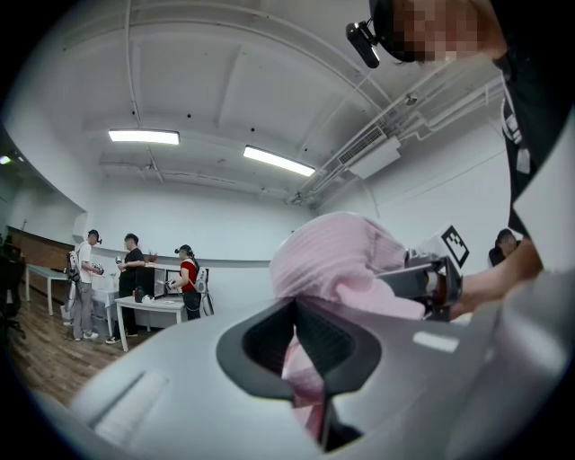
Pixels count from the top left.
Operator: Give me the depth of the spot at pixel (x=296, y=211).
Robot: around 356.7 cm
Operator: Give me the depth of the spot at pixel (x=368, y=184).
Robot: around 250.2 cm
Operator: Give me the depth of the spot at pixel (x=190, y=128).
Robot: around 148.1 cm
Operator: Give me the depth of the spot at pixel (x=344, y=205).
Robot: around 301.1 cm
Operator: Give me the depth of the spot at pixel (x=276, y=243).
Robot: around 304.4 cm
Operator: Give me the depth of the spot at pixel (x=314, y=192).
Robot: around 310.8 cm
